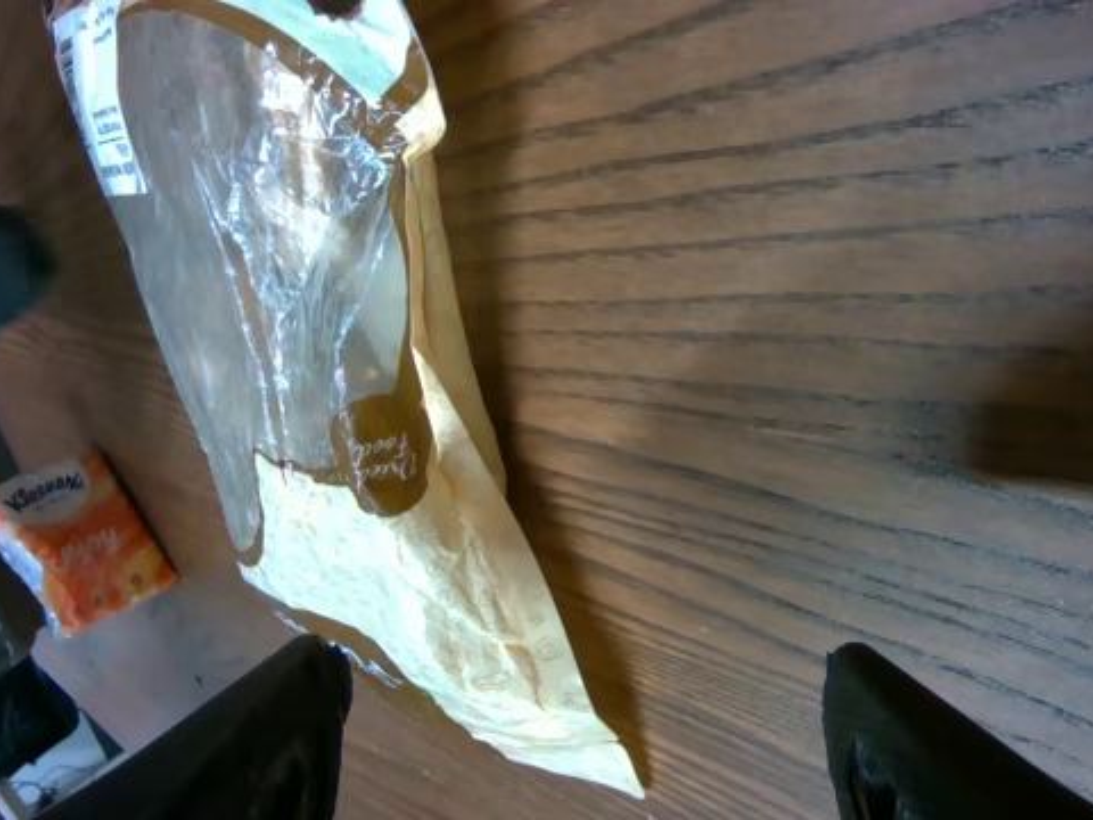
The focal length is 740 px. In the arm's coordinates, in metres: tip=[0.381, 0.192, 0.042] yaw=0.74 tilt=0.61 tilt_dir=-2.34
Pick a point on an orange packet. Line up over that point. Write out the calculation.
Orange packet: at (74, 543)
Going straight down, the gripper lands at: (762, 502)
Gap right in the picture ≈ -0.306 m
Gap up in the picture ≈ -0.129 m
Picture right, in the arm's axes = (cos(yaw), sin(yaw)) = (cos(0.74), sin(0.74)) = (0.738, 0.674)
Picture up, in the arm's axes = (-sin(yaw), cos(yaw)) = (-0.674, 0.738)
Move = gap right · picture right + gap up · picture up = -0.306 · (0.738, 0.674) + (-0.129) · (-0.674, 0.738) = (-0.139, -0.301) m
Goal = tip + move = (0.381, 0.192) + (-0.139, -0.301) = (0.242, -0.109) m
Distance to move = √((-0.139)² + (-0.301)²) = 0.332 m
Lined up before the move (within 0.02 m)? 0.332 ≥ 0.02, so no
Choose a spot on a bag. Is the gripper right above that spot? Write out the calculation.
Bag: at (256, 103)
Going straight down, the gripper lands at: (762, 502)
Gap right in the picture ≈ -0.091 m
Gap up in the picture ≈ 0.063 m
Picture right, in the arm's axes = (cos(yaw), sin(yaw)) = (cos(0.74), sin(0.74)) = (0.738, 0.674)
Picture up, in the arm's axes = (-sin(yaw), cos(yaw)) = (-0.674, 0.738)
Move = gap right · picture right + gap up · picture up = -0.091 · (0.738, 0.674) + 0.063 · (-0.674, 0.738) = (-0.110, -0.015) m
Goal = tip + move = (0.381, 0.192) + (-0.110, -0.015) = (0.271, 0.177) m
Distance to move = √((-0.110)² + (-0.015)²) = 0.111 m
Lined up (within 0.02 m)? 0.111 ≥ 0.02, so no
